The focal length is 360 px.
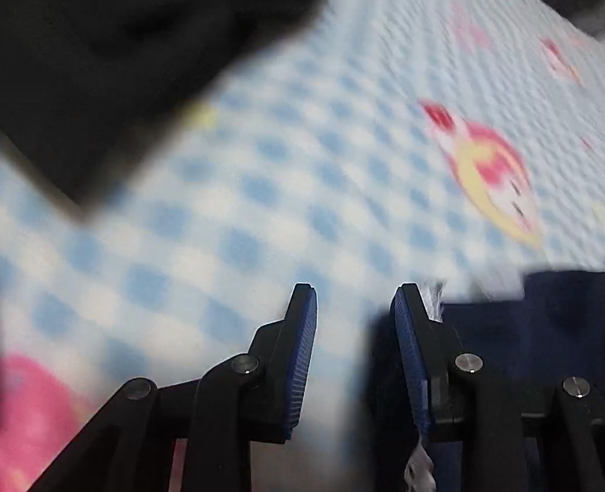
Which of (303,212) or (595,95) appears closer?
(303,212)

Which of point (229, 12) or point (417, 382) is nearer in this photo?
point (417, 382)

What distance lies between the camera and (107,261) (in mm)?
119

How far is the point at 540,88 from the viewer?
15.77 inches

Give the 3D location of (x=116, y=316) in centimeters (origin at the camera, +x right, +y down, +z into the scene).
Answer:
(-6.3, 2.5, 11.0)

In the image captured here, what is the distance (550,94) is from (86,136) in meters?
0.57

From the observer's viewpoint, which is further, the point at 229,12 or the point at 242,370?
the point at 229,12

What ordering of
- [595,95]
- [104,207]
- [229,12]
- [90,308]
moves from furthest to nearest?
[595,95], [229,12], [104,207], [90,308]

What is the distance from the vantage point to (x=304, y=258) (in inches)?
5.70

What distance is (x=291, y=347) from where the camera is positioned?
0.09 m

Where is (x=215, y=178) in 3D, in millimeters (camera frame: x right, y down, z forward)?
(-37, -27, 147)

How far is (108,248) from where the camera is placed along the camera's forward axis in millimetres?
121

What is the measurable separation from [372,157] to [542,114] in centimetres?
32.8

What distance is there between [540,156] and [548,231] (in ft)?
0.35

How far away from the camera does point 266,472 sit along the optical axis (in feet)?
0.34

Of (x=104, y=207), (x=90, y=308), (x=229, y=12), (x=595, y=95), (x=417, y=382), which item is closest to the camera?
(x=417, y=382)

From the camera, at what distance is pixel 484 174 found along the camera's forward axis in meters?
0.24

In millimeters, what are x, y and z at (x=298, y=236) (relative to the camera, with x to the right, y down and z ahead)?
(-2, -4, 147)

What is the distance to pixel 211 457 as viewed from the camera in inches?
2.21

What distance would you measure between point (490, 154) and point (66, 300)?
29.1 cm

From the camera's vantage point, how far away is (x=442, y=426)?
0.07 meters

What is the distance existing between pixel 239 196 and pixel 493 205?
0.18 m

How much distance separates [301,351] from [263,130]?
0.12 meters
